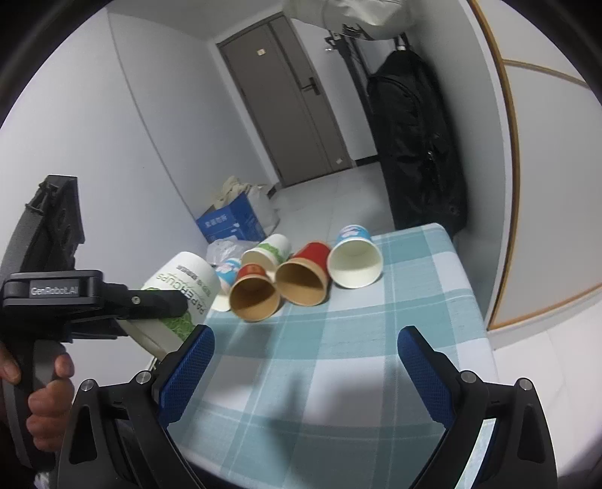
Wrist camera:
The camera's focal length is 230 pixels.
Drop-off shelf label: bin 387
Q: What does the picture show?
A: A gripper camera looks over a table with several paper cups lying on it, while another hand-held gripper holds a cup at the left and a hallway leads to a door behind.
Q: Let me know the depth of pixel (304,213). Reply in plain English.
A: The camera is 173.2 cm from pixel (304,213).
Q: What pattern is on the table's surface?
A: It has a plaid pattern of pale blue-green and white.
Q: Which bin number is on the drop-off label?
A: The label says bin 387.
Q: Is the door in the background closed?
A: Yes, it's closed.
